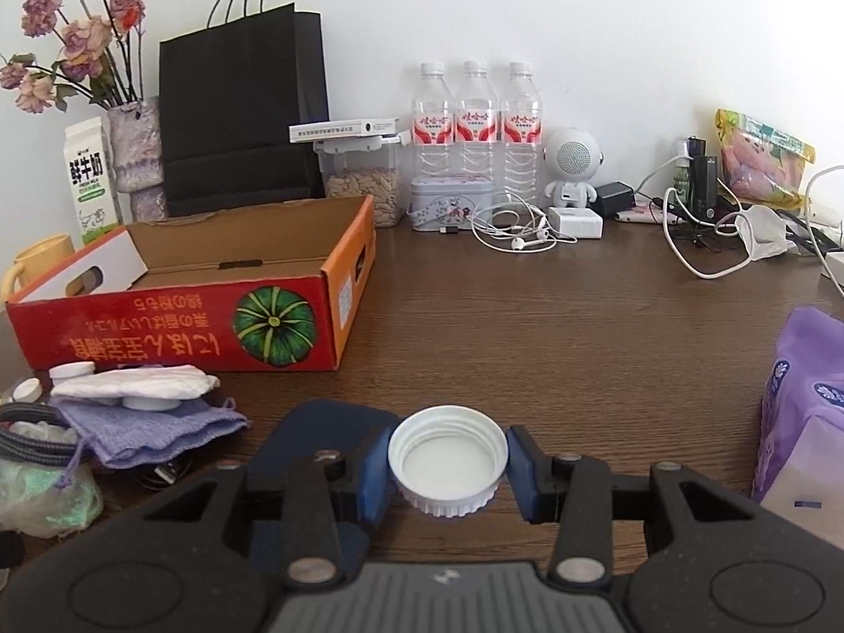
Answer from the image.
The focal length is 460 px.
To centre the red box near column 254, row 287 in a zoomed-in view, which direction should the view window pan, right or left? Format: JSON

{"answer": "left"}

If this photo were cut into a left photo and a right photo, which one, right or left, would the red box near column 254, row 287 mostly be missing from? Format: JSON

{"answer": "right"}

